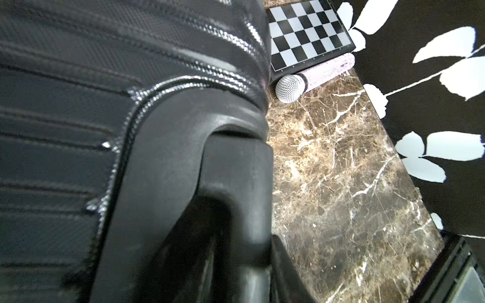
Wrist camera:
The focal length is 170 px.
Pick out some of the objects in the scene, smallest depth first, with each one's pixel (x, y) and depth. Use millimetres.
- pink microphone: [289, 88]; 322 mm
- checkered chessboard: [301, 32]; 373 mm

